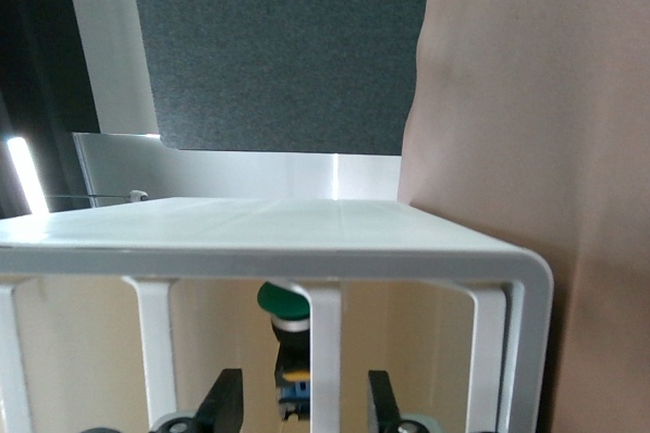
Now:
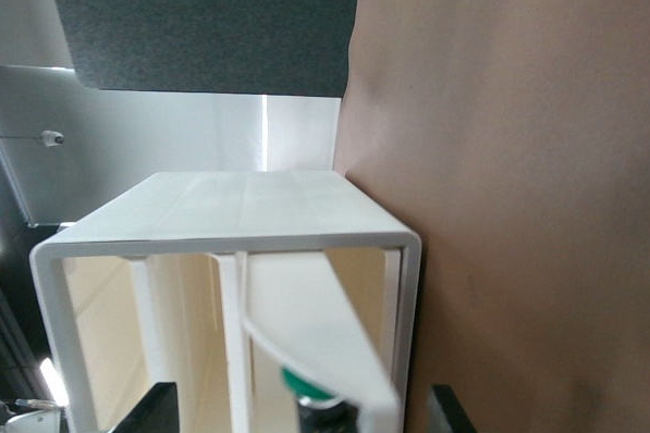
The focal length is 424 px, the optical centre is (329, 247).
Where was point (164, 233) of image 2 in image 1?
[57, 239]
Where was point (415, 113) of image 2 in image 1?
[527, 48]
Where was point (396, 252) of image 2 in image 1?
[497, 296]
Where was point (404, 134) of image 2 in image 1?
[504, 98]
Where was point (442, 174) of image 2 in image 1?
[609, 119]
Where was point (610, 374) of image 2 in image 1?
out of view
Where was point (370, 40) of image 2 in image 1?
[445, 10]
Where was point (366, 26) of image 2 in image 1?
out of view
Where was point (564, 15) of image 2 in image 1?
out of view
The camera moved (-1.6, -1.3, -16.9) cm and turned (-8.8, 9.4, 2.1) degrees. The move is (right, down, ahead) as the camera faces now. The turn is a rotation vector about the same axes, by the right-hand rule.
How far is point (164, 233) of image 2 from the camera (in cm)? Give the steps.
In image 1: (57, 239)
Lens distortion: small
With the camera's turn undone = (57, 239) rotated by (8.8, -9.4, -2.1) degrees = (-60, 180)
Shift in x = -60 - 164 = -224 px
Pixels from centre = -60 - 329 = -389 px
Depth = (focal length * move right - pixels from centre * move ahead) / shift = (424 * (-1.6) - (-389) * (-16.9)) / (-224) = (-678.4 - 6574.1) / (-224) = -7252.5 / (-224) = 32.4 cm
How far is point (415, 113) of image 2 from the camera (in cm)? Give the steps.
In image 1: (527, 48)
Lens distortion: small
With the camera's turn undone = (527, 48) rotated by (8.8, -9.4, -2.1) degrees = (452, -29)
Shift in y = -29 - 113 = -142 px
Pixels from centre = -29 - 247 = -276 px
Depth = (focal length * move down - pixels from centre * move ahead) / shift = (424 * (-1.3) - (-276) * (-16.9)) / (-142) = (-551.2 - 4664.4) / (-142) = -5215.6 / (-142) = 36.7 cm
